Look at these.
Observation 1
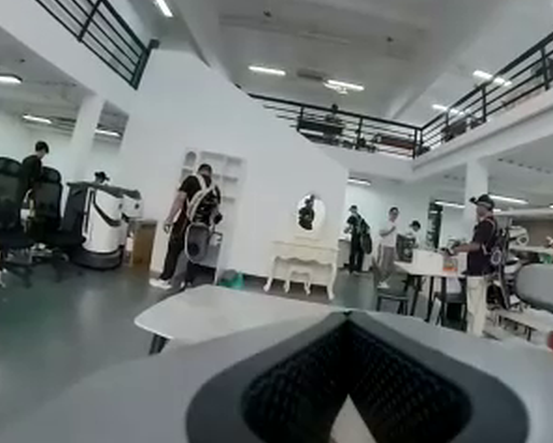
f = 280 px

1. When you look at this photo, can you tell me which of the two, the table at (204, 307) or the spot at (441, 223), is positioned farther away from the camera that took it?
The spot at (441, 223)
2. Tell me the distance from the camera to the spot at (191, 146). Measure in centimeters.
Approx. 439 centimeters
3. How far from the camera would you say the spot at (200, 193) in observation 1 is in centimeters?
Approx. 325 centimeters
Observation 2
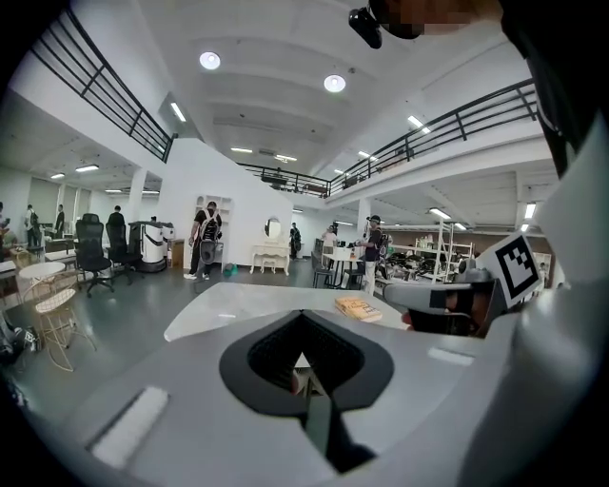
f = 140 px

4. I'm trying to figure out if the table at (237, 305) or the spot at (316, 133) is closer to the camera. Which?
The table at (237, 305)
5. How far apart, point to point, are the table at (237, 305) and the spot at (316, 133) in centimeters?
Approx. 662 centimeters
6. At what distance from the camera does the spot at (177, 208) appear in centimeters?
Approx. 298 centimeters
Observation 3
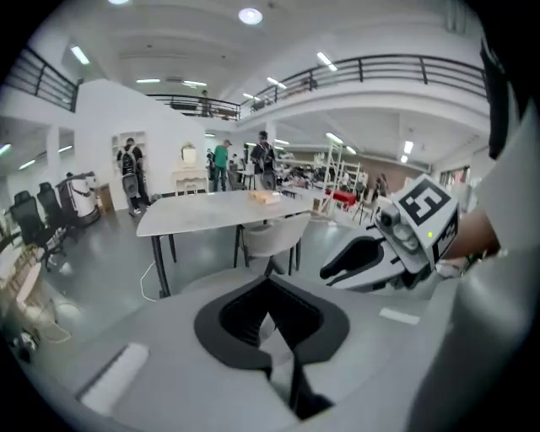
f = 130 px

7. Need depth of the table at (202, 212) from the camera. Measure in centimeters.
Approx. 75 centimeters
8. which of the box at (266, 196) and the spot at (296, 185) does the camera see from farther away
The spot at (296, 185)
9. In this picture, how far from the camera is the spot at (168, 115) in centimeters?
Approx. 236 centimeters
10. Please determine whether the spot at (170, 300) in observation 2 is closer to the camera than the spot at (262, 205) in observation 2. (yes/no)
Yes
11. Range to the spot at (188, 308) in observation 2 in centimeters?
Approx. 54 centimeters
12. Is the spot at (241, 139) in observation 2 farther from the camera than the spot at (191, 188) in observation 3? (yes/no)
Yes
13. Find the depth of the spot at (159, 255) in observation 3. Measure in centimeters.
Approx. 58 centimeters
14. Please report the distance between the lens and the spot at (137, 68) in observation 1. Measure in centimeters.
Approx. 435 centimeters
